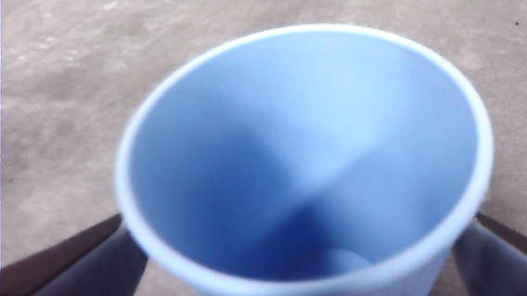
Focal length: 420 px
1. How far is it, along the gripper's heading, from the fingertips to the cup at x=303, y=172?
0.7 inches.
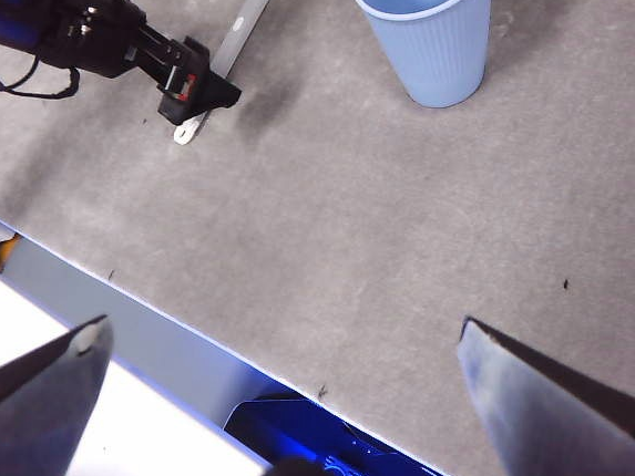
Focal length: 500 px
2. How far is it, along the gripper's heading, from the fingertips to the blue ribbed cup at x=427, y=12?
6.9 inches.
